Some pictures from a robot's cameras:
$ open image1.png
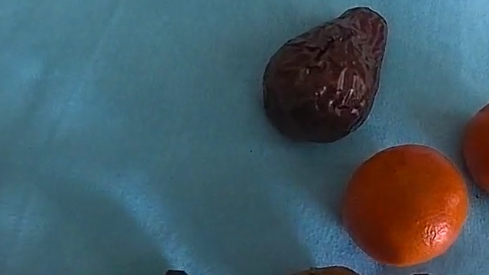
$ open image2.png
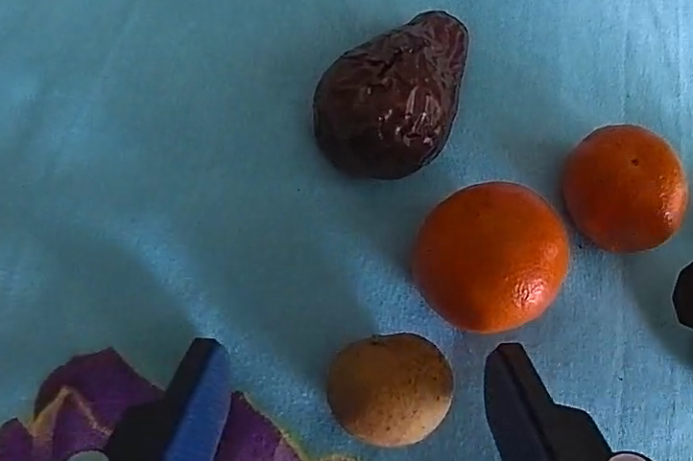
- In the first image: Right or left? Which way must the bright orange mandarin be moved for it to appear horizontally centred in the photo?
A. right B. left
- B.
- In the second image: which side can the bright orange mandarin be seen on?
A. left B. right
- B.
